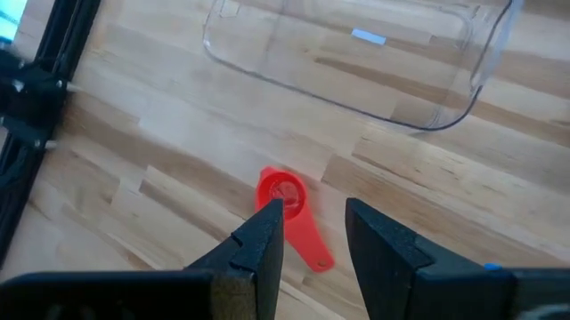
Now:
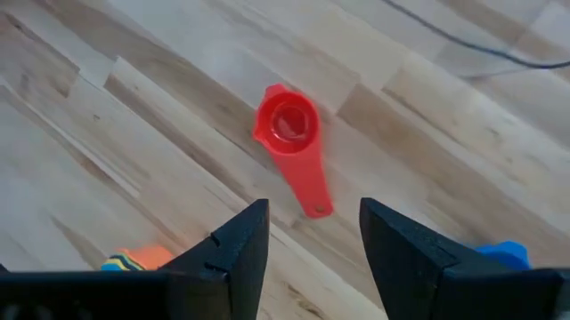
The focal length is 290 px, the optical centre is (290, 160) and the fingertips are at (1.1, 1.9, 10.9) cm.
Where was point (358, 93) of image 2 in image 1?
[334, 162]
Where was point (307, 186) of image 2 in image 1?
[307, 245]
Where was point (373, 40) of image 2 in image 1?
[337, 120]
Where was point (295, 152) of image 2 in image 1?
[291, 218]
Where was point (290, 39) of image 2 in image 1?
[275, 130]
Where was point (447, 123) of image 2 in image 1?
[410, 172]
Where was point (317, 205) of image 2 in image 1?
[320, 260]
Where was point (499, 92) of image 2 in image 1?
[445, 141]
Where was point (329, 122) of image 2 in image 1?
[317, 189]
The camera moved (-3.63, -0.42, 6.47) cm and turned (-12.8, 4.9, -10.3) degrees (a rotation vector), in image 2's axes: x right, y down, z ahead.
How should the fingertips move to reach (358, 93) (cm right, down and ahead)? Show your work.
In image 1: (334, 162)
Lens distortion: small
With the camera's turn undone = (334, 162) rotated by (12.8, -4.9, 10.3) degrees = (314, 103)
Disparity in x = 314 - 358 = -44 px
Pixels from centre = 314 - 290 = 24 px
Depth = (focal length × move right - pixels from centre × move ahead) / disparity = (290 × (-3.63) - 24 × 6.47) / (-44) = (-1052.7 - 155.28) / (-44) = -1207.98 / (-44) = 27.5 cm
Right of the camera = (x - centre x) × depth / focal length = (358 - 290) × 27.5 / 290 = 6.4 cm
Down from the camera = (y - centre y) × depth / focal length = (93 - 160) × 27.5 / 290 = -6.4 cm
Offset = (right, down, depth) - fingertips = (6.4, -6.4, 27.5) - (1.1, 1.9, 10.9) = (5.3, -8.3, 16.6) cm
Between the fingers? no
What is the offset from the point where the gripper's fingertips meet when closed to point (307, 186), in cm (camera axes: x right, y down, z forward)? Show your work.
In image 1: (307, 245)
Lens distortion: small
With the camera's turn undone = (307, 245) rotated by (12.8, -4.9, 10.3) degrees = (273, 178)
Disparity in x = 273 - 307 = -34 px
Pixels from centre = 273 - 290 = -17 px
Depth = (focal length × move right - pixels from centre × move ahead) / disparity = (290 × (-3.63) - (-17) × 6.47) / (-34) = (-1052.7 - (-109.99)) / (-34) = -942.71 / (-34) = 27.7 cm
Right of the camera = (x - centre x) × depth / focal length = (307 - 290) × 27.7 / 290 = 1.6 cm
Down from the camera = (y - centre y) × depth / focal length = (186 - 160) × 27.7 / 290 = 2.5 cm
Offset = (right, down, depth) - fingertips = (1.6, 2.5, 27.7) - (1.1, 1.9, 10.9) = (0.5, 0.6, 16.8) cm
Between the fingers? no
